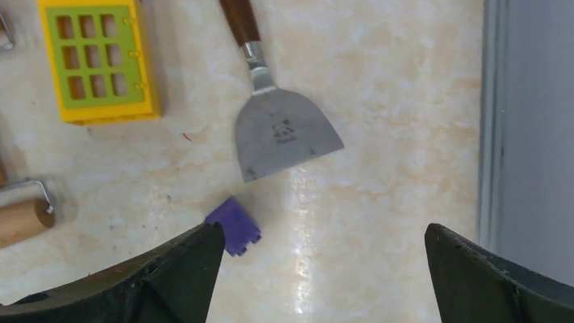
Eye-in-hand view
Question: Would lining up on the wooden rolling pin at (17, 221) mean heading right? Reply YES or NO.
Answer: NO

Question: How far ahead along the tool axis is the wooden rolling pin at (17, 221) from the TCP? Reply in plain English.
Answer: 2.5 in along the approach axis.

